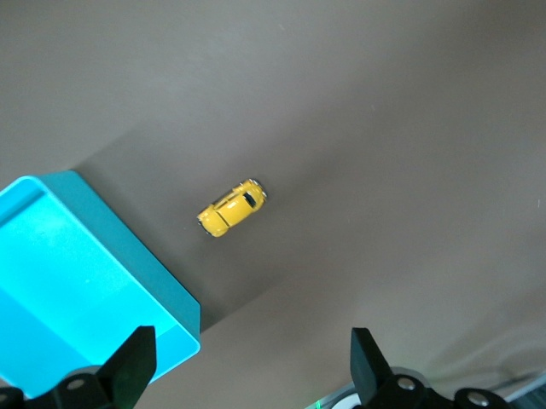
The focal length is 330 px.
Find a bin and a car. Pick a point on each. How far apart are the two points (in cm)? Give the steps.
Bin: pixel (158, 271), depth: about 51.0 cm
Car: pixel (233, 209), depth: about 48.5 cm
Difference in the image plane: about 15.4 cm
Depth difference = 51.0 - 48.5 = 2.5 cm
Distance = sqrt(difference in the image plane^2 + depth difference^2) = sqrt(15.4^2 + 2.5^2) = 15.6 cm
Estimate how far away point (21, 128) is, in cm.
45.5
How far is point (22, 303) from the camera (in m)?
0.529
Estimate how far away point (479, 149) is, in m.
0.539
